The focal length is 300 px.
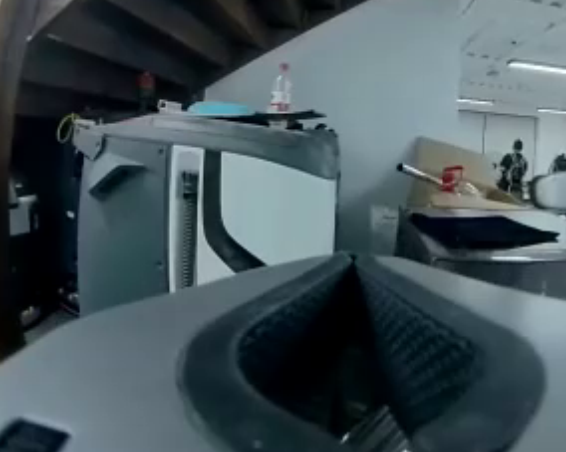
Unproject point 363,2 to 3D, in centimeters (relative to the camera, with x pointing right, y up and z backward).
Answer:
(48.9, 142.4, -152.0)

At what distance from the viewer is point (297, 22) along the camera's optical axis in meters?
1.56

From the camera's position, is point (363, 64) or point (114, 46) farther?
point (363, 64)

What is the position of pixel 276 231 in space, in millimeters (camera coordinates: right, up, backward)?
(-15, -13, -692)

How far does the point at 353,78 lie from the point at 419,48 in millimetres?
509

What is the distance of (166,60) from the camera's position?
1474mm

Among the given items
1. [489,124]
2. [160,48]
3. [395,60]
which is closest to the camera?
[160,48]

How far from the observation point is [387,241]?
1613 mm

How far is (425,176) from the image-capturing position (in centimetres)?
127.3

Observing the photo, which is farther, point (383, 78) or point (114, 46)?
point (383, 78)

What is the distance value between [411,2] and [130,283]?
2.11 m

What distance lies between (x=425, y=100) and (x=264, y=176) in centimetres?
158.0

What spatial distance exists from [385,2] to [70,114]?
2003 mm

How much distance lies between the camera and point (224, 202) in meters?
0.67

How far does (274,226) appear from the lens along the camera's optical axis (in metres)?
0.69

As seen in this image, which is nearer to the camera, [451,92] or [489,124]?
[451,92]

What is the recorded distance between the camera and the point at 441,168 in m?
1.70

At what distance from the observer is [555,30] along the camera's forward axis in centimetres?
191.2

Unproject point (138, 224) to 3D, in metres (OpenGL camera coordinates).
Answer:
(-0.328, -0.009, -0.701)

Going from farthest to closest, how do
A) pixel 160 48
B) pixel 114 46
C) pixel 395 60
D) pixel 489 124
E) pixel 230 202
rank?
pixel 489 124, pixel 395 60, pixel 160 48, pixel 114 46, pixel 230 202

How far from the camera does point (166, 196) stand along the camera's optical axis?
2.202 ft

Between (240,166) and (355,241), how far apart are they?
4.850 feet

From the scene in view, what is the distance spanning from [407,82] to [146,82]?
5.107ft
